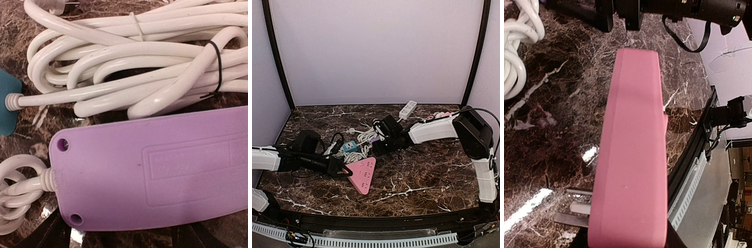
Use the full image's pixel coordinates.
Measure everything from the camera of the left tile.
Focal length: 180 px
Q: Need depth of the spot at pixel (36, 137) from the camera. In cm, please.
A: The spot at pixel (36, 137) sits 11.7 centimetres from the camera.
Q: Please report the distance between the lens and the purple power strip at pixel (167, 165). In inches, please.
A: From the viewpoint of this photo, the purple power strip at pixel (167, 165) is 2.8 inches away.
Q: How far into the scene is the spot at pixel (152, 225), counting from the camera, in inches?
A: The range from the camera to the spot at pixel (152, 225) is 2.7 inches.
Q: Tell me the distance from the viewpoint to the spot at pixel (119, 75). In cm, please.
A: Seen from the camera, the spot at pixel (119, 75) lies at a depth of 11.1 centimetres.
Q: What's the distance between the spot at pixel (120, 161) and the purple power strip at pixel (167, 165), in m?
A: The 3D distance between the spot at pixel (120, 161) and the purple power strip at pixel (167, 165) comes to 0.020 metres.
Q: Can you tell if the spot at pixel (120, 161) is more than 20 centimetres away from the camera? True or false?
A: false
